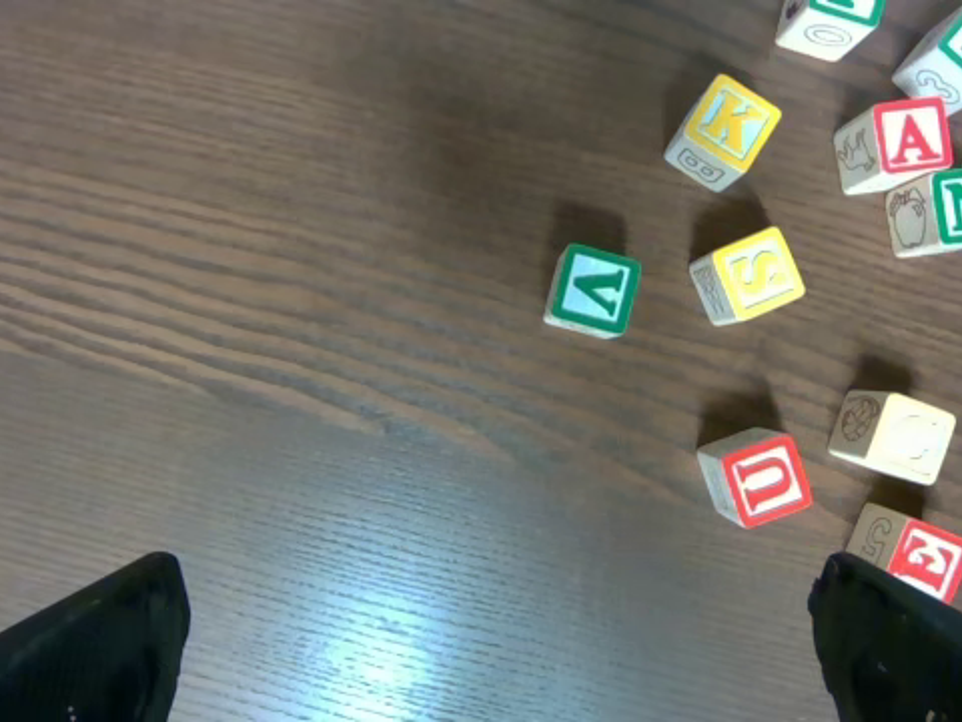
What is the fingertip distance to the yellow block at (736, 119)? 23.3 centimetres
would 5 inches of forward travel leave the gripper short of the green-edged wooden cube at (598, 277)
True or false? true
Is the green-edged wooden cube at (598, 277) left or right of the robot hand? right
